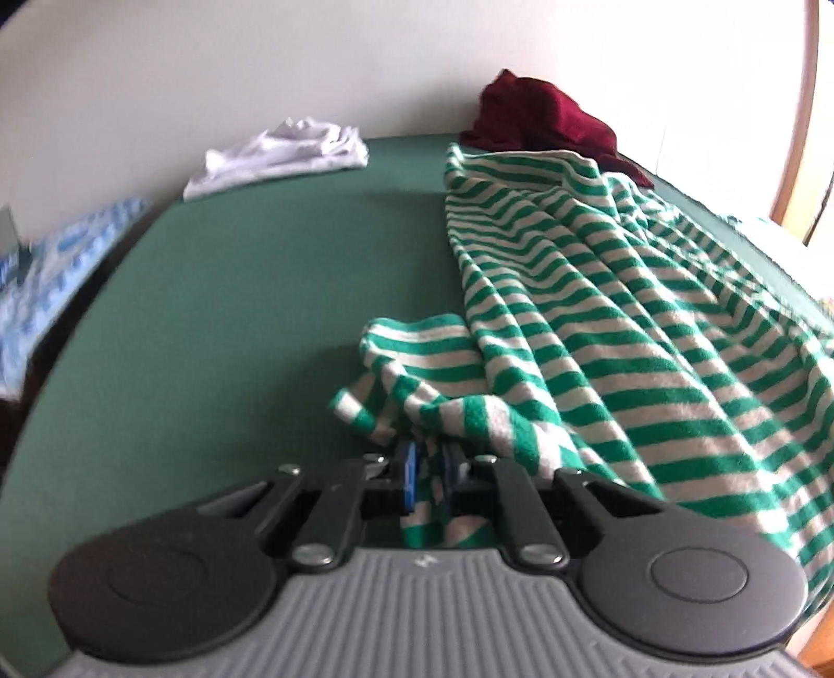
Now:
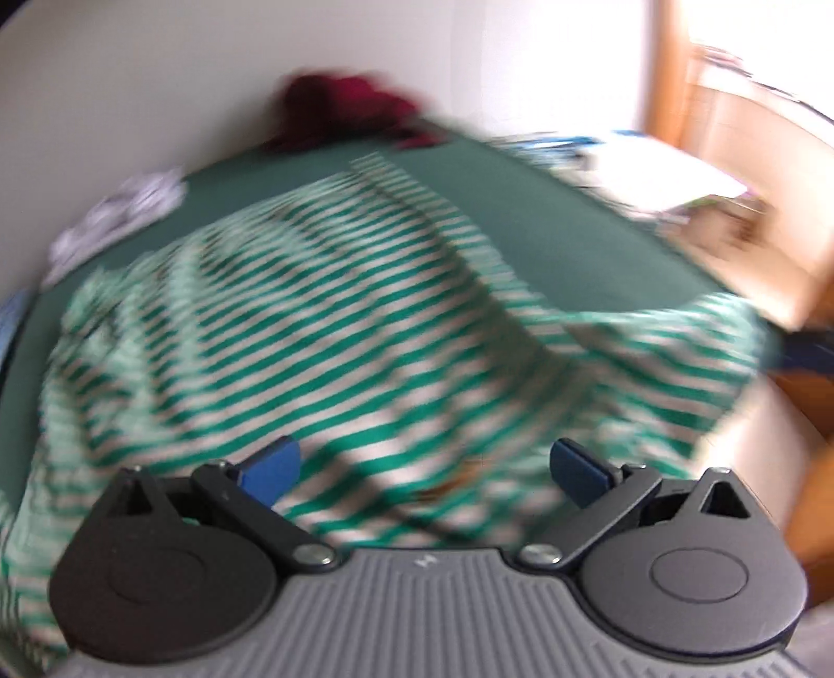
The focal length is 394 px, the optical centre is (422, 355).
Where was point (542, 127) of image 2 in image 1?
[702, 197]
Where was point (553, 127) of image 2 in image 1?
[710, 199]
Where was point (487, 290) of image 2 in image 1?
[765, 325]
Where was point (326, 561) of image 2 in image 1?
on the gripper
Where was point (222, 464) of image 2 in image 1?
on the gripper
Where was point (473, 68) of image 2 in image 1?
[660, 122]
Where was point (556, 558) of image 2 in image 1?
on the gripper
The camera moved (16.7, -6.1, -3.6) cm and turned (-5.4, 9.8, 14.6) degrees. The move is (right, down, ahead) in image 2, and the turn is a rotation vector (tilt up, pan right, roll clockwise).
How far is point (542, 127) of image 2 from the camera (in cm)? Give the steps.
Same point in image 1: (702, 197)
Lens distortion: too large to triangulate
Depth ≈ 96.2 cm
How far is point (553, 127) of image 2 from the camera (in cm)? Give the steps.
Same point in image 1: (710, 199)
Lens distortion: too large to triangulate
Depth ≈ 97.7 cm
